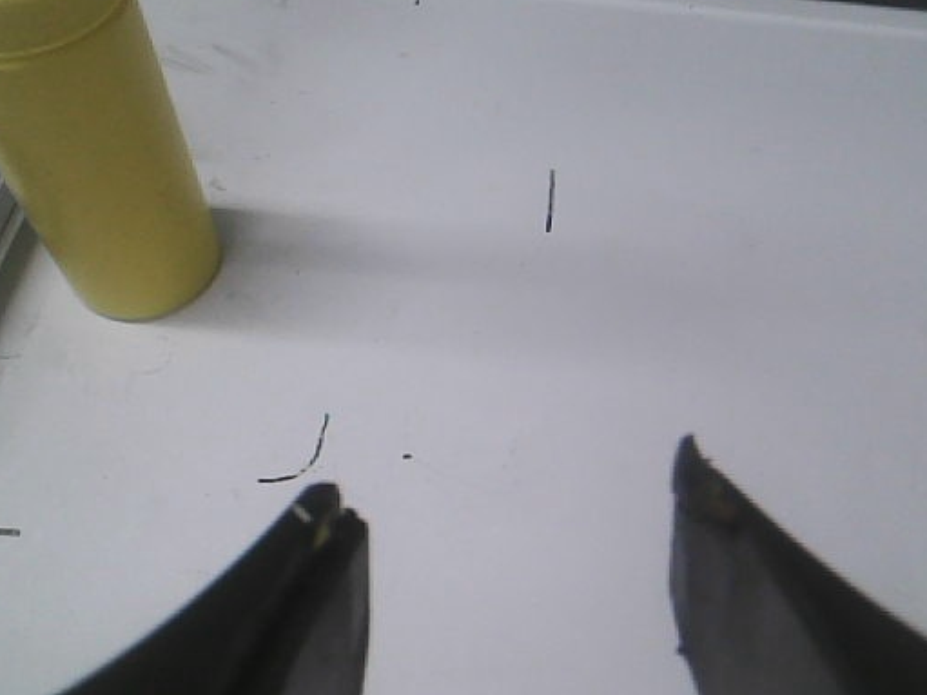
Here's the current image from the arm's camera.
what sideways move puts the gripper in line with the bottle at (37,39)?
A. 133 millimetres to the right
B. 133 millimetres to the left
B.
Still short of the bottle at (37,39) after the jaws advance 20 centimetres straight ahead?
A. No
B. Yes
A.
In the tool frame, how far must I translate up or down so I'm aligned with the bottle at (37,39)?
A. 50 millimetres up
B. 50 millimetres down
A.
